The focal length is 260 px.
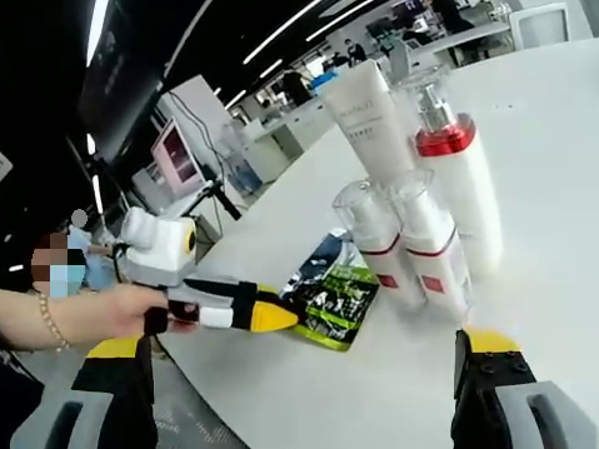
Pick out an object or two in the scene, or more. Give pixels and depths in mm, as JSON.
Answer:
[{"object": "tall white tube", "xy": [365, 106], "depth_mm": 164}, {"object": "red-collared pump bottle", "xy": [452, 170], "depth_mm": 142}]

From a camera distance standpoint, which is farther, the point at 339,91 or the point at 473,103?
the point at 473,103

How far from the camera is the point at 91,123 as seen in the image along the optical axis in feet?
2.644

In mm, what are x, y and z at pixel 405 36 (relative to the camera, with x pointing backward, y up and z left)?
(-2790, 2608, -1476)

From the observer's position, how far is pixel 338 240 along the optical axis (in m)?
0.363

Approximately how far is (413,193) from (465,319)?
120 mm

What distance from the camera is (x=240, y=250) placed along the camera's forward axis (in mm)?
562

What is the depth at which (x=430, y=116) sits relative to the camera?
13.6 cm

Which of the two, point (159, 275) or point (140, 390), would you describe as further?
point (159, 275)

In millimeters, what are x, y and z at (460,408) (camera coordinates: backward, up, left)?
(-61, -62, -54)

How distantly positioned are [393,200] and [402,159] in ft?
0.154

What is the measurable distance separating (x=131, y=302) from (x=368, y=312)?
237 millimetres

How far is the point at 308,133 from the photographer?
9.672ft

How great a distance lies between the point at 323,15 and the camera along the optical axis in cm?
399.7

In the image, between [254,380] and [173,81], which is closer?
[254,380]

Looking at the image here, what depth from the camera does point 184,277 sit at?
0.840 feet

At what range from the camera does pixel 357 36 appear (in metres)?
4.075

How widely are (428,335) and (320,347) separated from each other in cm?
10.4
